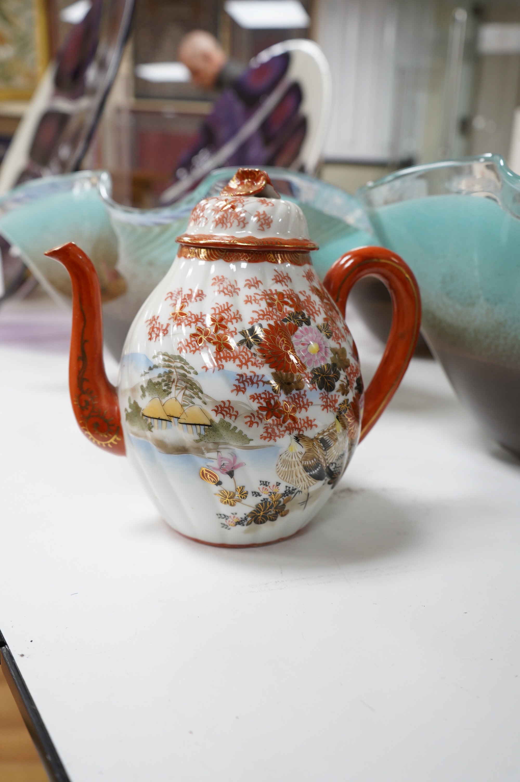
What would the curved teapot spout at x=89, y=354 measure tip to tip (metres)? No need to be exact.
0.10
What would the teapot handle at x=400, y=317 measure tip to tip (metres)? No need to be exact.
0.10
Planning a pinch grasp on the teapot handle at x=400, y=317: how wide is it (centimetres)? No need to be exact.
4
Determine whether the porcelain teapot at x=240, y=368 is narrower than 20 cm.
yes
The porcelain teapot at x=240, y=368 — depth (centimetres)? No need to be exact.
41
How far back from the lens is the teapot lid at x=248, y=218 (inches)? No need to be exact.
17
